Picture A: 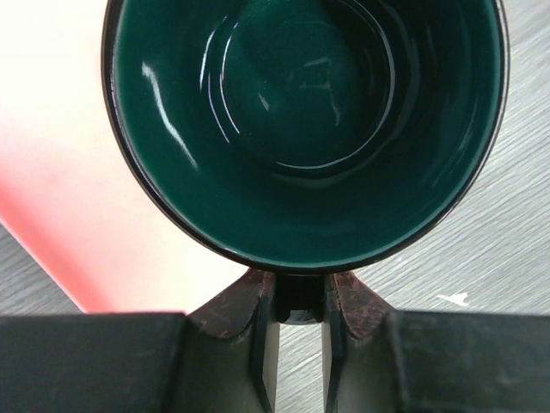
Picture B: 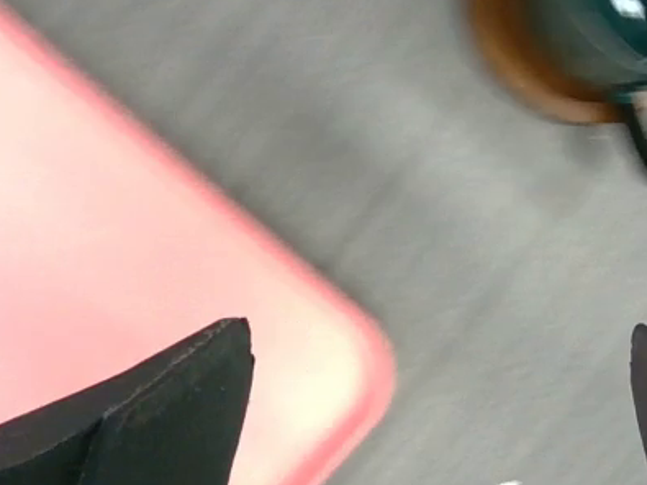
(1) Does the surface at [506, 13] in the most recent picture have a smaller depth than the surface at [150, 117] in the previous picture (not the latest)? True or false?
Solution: False
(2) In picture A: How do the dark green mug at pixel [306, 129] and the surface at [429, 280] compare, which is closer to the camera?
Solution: dark green mug at pixel [306, 129]
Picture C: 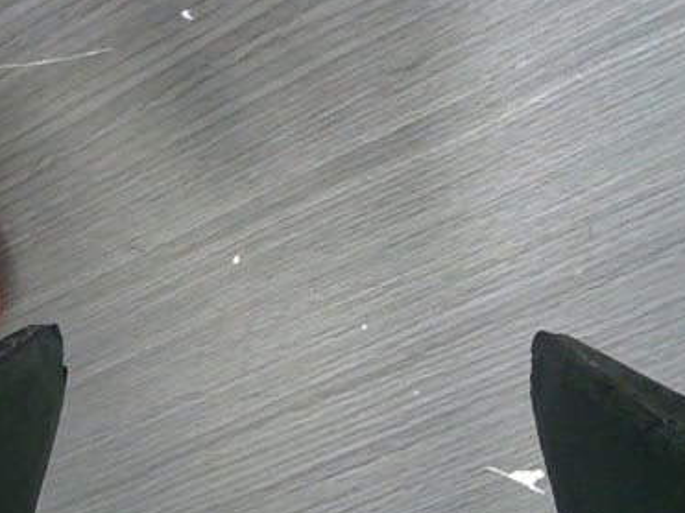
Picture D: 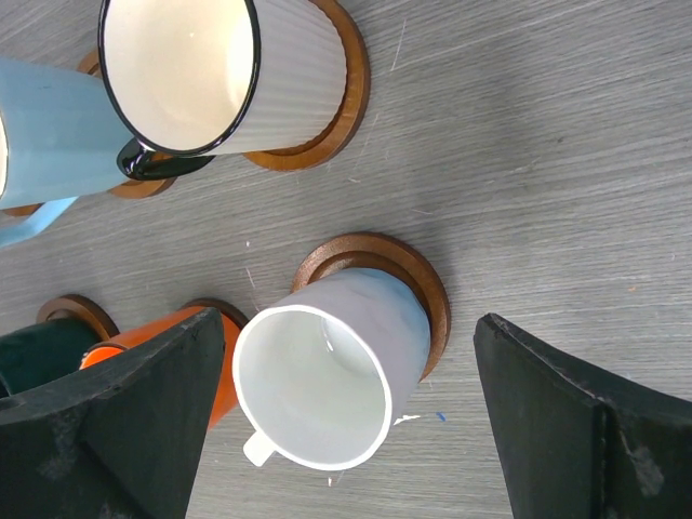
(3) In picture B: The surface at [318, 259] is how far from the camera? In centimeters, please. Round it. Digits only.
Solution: 31
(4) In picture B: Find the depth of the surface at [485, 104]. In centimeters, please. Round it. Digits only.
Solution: 30
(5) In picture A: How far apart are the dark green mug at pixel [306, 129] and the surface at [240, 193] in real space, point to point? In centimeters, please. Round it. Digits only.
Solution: 5
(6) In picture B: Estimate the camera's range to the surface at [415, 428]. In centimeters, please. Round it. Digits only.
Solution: 32
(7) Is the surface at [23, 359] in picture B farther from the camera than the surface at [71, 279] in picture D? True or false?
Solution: False
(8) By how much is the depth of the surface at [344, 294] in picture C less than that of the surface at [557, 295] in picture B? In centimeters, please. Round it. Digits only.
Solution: 5
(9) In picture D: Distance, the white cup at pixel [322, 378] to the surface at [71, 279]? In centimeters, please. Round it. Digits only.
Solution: 28
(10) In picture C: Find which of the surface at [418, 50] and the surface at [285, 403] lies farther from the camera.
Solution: surface at [285, 403]
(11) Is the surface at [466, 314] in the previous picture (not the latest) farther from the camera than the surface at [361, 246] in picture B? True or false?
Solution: False
